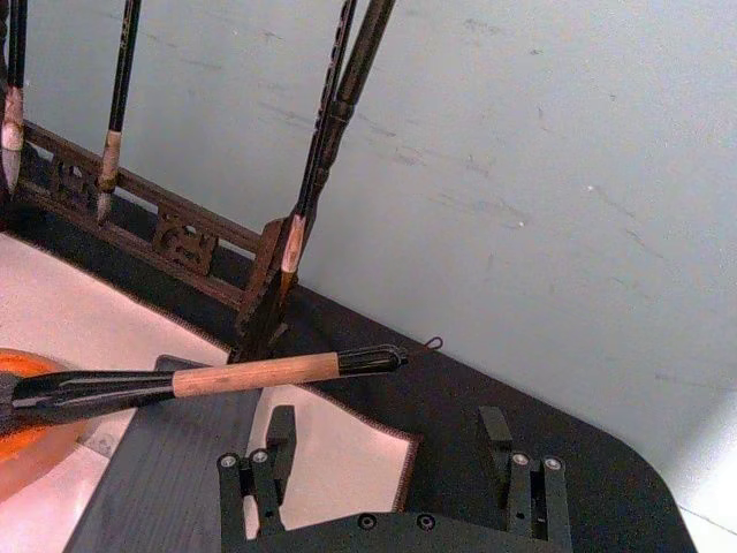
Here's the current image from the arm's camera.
What distance is the spot at (635,24) from the camera at? About 337 millimeters.
If I'm looking through this camera, how far away is the spot at (129,28)? About 267 millimeters.
For the spot at (652,454) and the spot at (333,436), how much farther from the camera is the first? About 138 millimeters.
At what distance from the camera does the spot at (584,499) appear? About 357 millimeters.
Depth estimate for the spot at (585,163), please. About 379 millimeters.
